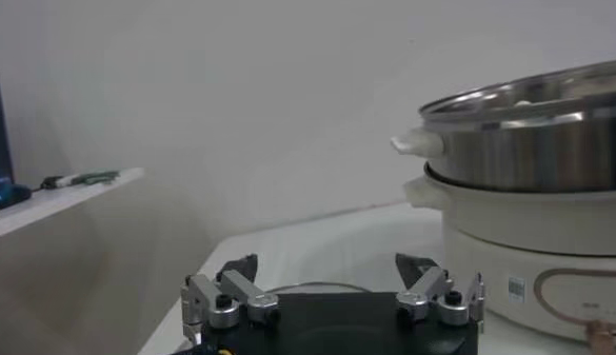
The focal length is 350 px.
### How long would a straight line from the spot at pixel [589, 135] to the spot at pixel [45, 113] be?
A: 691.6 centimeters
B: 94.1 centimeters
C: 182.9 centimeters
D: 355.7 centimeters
B

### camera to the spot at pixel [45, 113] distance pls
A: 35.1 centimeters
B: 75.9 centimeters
B

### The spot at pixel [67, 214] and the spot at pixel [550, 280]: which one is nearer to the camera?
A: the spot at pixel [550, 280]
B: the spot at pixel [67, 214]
A

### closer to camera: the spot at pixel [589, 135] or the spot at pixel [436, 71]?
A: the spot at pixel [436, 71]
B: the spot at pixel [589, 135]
B

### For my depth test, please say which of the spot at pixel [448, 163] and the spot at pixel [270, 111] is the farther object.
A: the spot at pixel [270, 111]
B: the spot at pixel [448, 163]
A

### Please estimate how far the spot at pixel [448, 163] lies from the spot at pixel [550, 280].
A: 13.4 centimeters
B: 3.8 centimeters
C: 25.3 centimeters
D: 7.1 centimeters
A

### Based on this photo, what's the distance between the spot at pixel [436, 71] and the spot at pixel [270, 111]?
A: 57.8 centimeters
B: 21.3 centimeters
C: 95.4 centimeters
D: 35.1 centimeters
D

